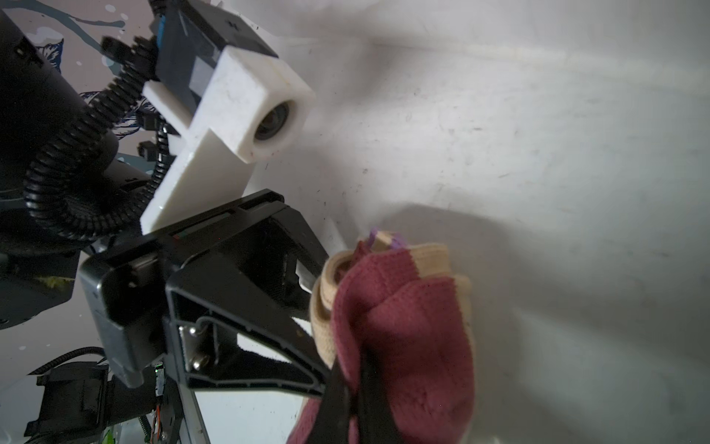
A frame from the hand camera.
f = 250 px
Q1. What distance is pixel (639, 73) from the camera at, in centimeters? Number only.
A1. 7.0

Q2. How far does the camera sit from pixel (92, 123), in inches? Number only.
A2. 4.5

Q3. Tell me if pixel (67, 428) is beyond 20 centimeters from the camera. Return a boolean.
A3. True

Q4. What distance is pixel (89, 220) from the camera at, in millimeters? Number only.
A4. 128

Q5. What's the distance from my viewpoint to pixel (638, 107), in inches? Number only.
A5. 2.8

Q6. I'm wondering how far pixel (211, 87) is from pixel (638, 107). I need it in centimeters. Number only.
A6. 13.4

